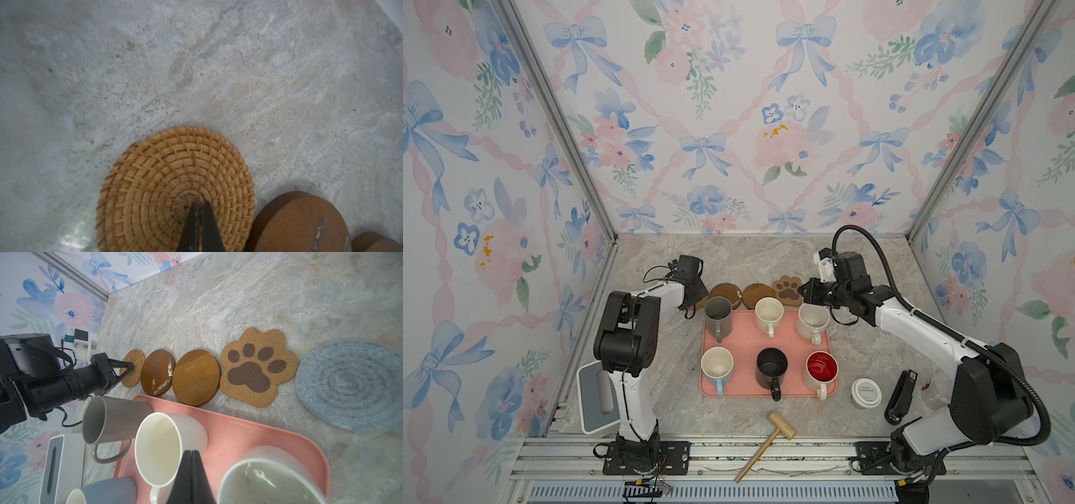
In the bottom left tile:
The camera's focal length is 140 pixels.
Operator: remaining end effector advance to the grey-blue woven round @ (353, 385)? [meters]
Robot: 0.083
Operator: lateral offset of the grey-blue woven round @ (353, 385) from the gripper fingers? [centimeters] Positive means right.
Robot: +19.6
